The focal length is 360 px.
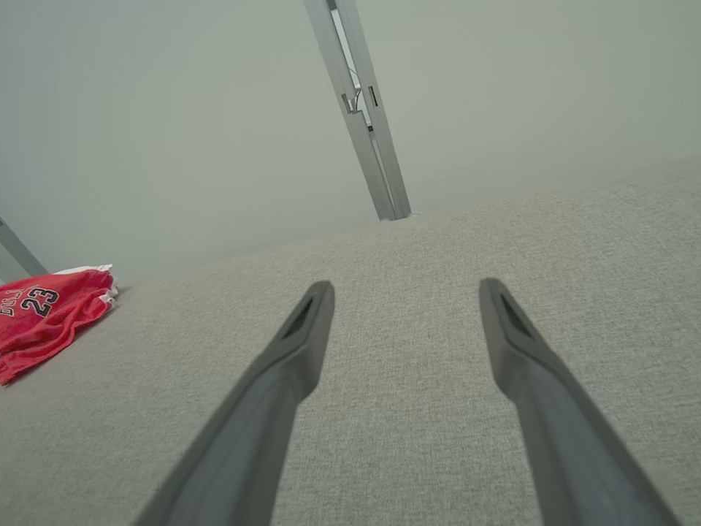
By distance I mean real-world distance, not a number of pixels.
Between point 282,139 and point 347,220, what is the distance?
212 mm

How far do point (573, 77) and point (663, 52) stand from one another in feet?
0.47

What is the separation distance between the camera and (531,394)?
0.07 metres

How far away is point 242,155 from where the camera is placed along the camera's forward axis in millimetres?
776

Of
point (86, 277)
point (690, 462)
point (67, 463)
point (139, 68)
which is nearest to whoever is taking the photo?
point (690, 462)

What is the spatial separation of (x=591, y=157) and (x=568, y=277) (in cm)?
51.1

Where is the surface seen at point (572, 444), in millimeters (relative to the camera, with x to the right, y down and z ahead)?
(38, 31, 57)

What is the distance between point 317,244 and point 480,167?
400 mm

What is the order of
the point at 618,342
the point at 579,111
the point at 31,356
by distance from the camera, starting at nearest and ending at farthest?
the point at 618,342, the point at 31,356, the point at 579,111

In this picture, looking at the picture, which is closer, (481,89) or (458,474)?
(458,474)

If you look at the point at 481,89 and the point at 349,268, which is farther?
the point at 481,89

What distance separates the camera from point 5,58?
0.76 meters

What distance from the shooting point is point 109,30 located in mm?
691

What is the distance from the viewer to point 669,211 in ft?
0.95

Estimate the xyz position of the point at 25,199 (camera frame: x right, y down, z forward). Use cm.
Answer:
(-79.7, -15.6, 95.3)

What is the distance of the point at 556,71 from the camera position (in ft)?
1.88

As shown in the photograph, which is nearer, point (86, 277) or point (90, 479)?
point (90, 479)

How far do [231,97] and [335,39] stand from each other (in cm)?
22.9

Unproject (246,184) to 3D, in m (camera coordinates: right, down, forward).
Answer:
(-0.222, -0.170, 0.811)

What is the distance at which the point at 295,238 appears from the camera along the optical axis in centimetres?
86.0

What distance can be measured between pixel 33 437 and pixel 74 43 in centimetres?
72.9

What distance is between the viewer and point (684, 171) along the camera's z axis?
0.34 meters

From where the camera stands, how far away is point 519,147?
650 millimetres
